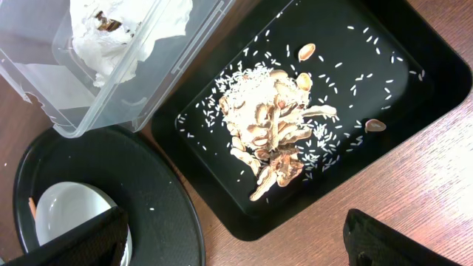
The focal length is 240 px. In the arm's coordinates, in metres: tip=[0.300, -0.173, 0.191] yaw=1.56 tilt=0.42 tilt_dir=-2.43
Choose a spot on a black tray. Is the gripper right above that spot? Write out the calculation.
Black tray: at (314, 21)
Spot straight below the gripper: (281, 146)
Offset right in the image ~ 0.030 m
Offset up in the image ~ 0.133 m
Image right, in the arm's axes = (cos(yaw), sin(yaw)) = (cos(1.56), sin(1.56)) = (0.011, 1.000)
Image up, in the arm's axes = (-sin(yaw), cos(yaw)) = (-1.000, 0.011)
Move = offset right * image right + offset up * image up = 0.030 * (0.011, 1.000) + 0.133 * (-1.000, 0.011) = (-0.133, 0.031) m
Goal = tip + move = (0.300, -0.173) + (-0.133, 0.031) = (0.167, -0.142) m
Length of the move = sqrt((-0.133)**2 + 0.031**2) = 0.137 m
Lined up (within 0.02 m)? 0.137 >= 0.02, so no
